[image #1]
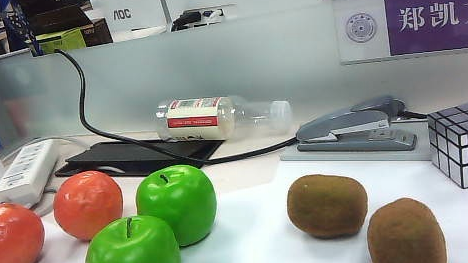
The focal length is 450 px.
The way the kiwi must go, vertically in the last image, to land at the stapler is up.
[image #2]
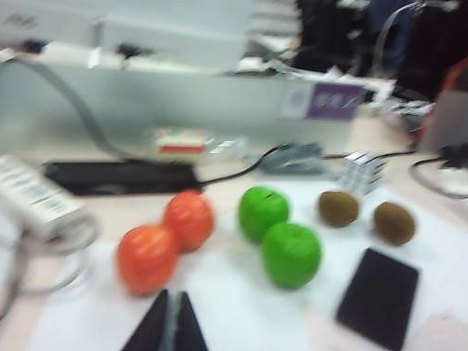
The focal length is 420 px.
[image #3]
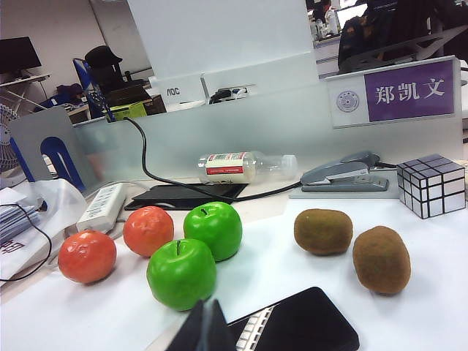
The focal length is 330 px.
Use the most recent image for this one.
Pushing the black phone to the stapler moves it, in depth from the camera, farther
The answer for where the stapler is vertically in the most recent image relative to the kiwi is up.
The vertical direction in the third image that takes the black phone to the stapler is up.
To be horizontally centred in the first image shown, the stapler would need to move left.
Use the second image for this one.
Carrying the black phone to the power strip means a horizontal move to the left in the frame.
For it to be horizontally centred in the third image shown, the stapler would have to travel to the left.
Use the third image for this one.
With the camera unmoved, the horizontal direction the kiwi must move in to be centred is left.
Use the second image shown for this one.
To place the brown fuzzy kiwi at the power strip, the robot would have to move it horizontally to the left in the image.
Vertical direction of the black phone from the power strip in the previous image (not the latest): down
